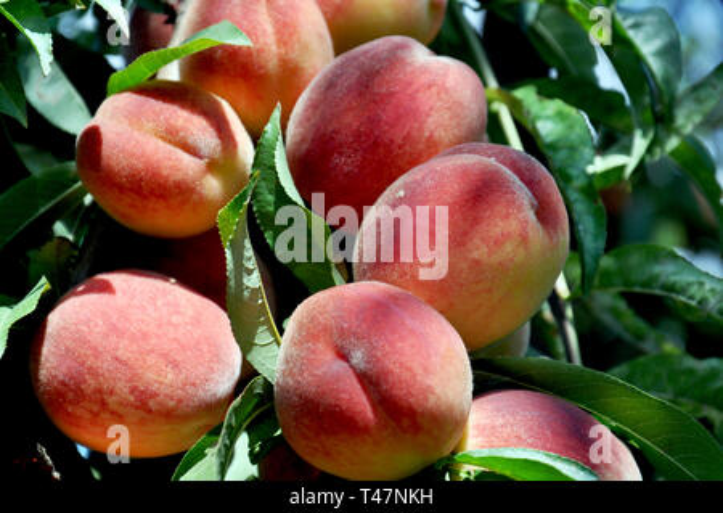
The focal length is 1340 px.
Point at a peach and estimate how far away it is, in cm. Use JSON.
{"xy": [471, 238], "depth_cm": 45.3}
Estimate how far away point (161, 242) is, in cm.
51.0
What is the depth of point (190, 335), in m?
0.46
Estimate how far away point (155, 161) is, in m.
0.48
